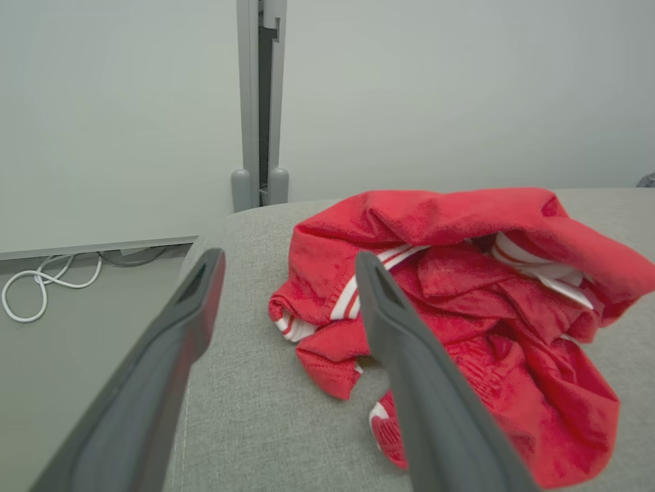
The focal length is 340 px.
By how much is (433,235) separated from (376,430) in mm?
112

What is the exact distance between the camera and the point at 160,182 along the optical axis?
0.624 metres

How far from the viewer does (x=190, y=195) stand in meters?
0.662

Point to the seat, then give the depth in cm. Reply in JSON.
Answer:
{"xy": [254, 410], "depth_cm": 20.9}

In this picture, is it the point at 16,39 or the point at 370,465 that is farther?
the point at 16,39

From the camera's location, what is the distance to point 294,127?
62.7cm

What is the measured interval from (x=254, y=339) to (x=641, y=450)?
25.1cm

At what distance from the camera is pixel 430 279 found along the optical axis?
20.1cm

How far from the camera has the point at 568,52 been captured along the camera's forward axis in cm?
66.9

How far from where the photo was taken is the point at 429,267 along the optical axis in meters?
0.208

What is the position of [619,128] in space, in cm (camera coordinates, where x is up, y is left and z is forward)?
(28.6, -70.6, 84.7)

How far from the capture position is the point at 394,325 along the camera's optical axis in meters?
0.081

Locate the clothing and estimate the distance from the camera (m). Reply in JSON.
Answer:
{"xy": [472, 287], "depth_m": 0.192}

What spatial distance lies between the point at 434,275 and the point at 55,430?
2.075 ft

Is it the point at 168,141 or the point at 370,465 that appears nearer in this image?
the point at 370,465

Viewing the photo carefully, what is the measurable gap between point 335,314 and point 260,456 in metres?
0.093

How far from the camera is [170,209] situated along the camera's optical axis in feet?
2.203

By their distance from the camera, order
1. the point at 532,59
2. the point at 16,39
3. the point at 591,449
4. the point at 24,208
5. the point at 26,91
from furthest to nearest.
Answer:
the point at 532,59
the point at 24,208
the point at 26,91
the point at 16,39
the point at 591,449

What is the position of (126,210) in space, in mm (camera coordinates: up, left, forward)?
(74, 412, 641)
